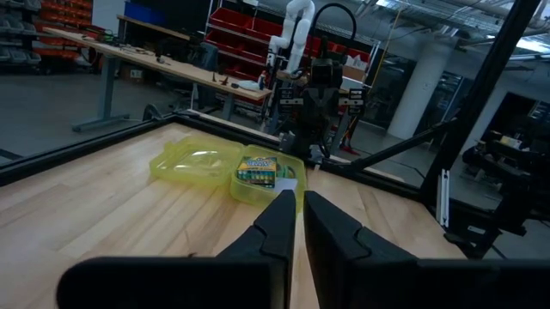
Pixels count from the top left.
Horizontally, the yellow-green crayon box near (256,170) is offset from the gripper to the left.
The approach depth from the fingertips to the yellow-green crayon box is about 15.8 inches.
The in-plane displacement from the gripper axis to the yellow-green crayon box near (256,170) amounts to 2.0 inches to the left and 6.0 inches down.
